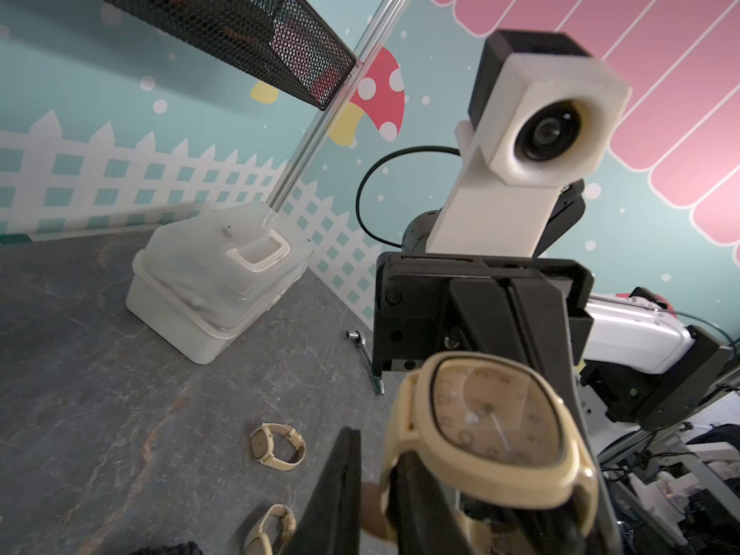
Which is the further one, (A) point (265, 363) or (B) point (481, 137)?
(A) point (265, 363)

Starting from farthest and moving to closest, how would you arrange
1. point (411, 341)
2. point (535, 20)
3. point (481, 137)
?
point (535, 20), point (411, 341), point (481, 137)

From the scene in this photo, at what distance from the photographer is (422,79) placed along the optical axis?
28.50 inches

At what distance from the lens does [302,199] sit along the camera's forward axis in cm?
89.1

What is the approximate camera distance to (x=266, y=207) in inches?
23.28

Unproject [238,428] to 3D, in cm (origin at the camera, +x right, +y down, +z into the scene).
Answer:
(-17.0, 18.5, 41.1)

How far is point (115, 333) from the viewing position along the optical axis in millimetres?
393

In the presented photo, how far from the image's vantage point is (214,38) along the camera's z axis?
271mm

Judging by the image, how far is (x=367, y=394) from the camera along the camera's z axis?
0.623 meters

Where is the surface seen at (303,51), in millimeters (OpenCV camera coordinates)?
(-78, -250, 360)

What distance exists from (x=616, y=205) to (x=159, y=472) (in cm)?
88.7

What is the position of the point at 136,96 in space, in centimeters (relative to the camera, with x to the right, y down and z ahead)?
(-32.2, -23.4, 42.4)

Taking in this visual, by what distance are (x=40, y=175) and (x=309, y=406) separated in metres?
0.468

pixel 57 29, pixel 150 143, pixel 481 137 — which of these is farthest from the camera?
pixel 150 143

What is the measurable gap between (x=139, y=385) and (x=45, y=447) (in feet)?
0.299

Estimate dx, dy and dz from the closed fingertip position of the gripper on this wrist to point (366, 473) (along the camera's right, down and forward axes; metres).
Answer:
(-0.005, 0.239, 0.395)

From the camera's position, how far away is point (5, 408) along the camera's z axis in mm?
287

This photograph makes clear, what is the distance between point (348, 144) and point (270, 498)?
2.382ft

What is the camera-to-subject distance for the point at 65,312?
37.2 cm

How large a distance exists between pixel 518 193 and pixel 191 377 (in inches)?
17.53

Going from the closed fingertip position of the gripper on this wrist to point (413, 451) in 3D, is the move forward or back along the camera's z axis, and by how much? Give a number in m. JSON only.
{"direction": "back", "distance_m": 0.019}

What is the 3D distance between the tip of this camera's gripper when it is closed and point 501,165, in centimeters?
9.6

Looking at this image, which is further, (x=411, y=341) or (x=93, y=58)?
(x=93, y=58)

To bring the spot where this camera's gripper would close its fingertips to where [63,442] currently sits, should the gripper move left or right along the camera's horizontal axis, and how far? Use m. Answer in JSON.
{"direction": "left", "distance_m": 0.287}

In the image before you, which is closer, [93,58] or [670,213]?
[93,58]

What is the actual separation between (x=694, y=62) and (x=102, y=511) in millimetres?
1072

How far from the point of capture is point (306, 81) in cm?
39.9
